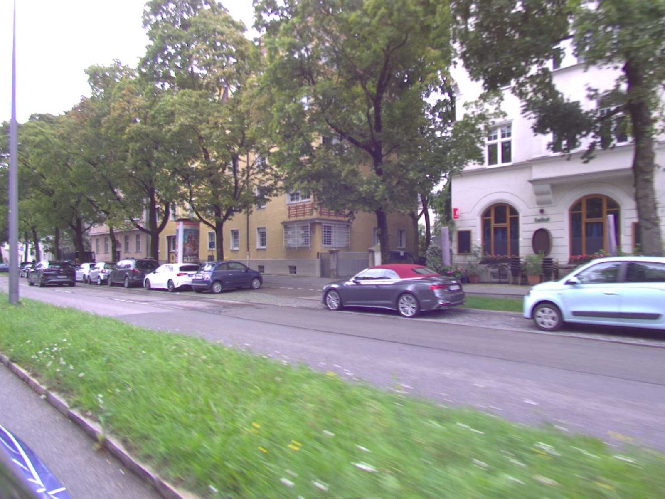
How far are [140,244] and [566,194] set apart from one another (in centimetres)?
4397

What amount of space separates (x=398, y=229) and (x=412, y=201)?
19.7m

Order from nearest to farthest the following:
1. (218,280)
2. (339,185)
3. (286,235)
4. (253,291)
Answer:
(339,185), (218,280), (253,291), (286,235)

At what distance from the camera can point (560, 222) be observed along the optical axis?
56.7 feet

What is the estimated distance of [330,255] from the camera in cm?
2873

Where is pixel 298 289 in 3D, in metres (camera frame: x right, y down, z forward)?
(-1.71, 1.97, 21.18)

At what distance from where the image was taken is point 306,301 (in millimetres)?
16101

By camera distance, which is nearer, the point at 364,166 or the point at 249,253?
the point at 364,166

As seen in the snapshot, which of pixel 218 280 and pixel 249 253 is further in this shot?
pixel 249 253

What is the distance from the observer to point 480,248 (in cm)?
1977

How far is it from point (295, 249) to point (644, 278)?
76.2 ft

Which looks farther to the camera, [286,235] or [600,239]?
[286,235]

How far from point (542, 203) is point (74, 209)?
36.3 metres

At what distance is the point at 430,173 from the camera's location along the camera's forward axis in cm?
1354

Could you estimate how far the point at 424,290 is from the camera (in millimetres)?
10663

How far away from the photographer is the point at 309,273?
28.2 meters

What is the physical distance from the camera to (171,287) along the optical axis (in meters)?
20.9

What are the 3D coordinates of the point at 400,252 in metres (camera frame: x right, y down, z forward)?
(5.85, 0.27, 35.03)

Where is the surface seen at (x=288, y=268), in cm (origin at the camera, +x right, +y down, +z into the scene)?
(-312, 134, 2980)

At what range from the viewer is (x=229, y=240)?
34990mm

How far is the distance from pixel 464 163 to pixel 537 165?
6.12m

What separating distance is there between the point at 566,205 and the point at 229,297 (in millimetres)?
14949

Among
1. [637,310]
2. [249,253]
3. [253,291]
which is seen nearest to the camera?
[637,310]
